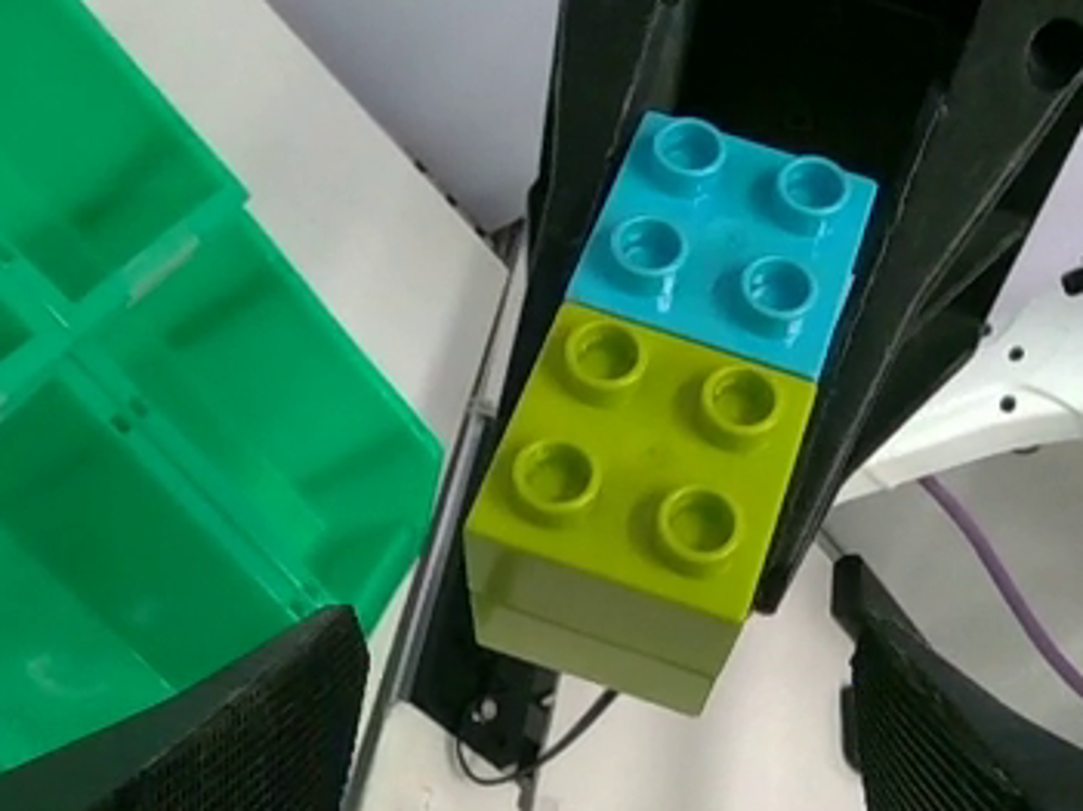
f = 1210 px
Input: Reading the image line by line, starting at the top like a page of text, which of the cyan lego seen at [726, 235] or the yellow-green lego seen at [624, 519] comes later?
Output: the yellow-green lego
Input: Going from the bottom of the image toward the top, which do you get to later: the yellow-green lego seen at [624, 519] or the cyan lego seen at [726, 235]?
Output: the cyan lego
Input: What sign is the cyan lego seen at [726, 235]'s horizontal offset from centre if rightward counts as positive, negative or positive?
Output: positive
